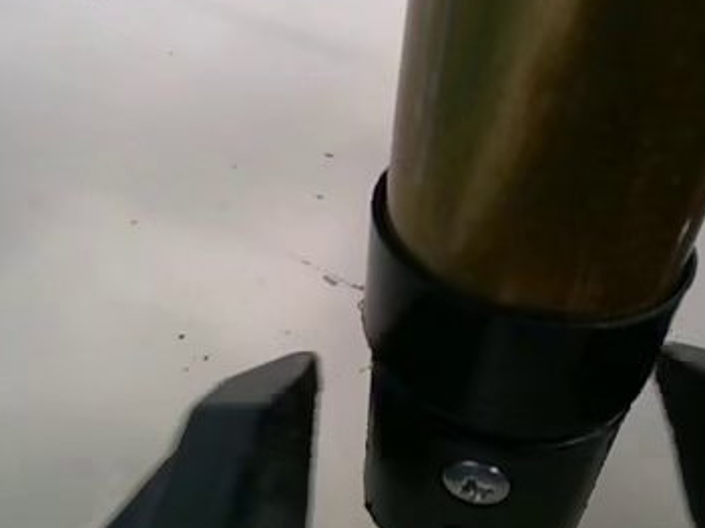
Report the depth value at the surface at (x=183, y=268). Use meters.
0.200 meters.
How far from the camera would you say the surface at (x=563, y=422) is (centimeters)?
7.5 centimeters.
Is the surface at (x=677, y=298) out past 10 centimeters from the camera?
Nope.
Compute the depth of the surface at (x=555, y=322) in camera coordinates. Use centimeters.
6.7 centimeters.
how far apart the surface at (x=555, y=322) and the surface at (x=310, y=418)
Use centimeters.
3.4 centimeters.
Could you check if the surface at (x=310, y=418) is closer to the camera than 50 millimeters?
Nope.
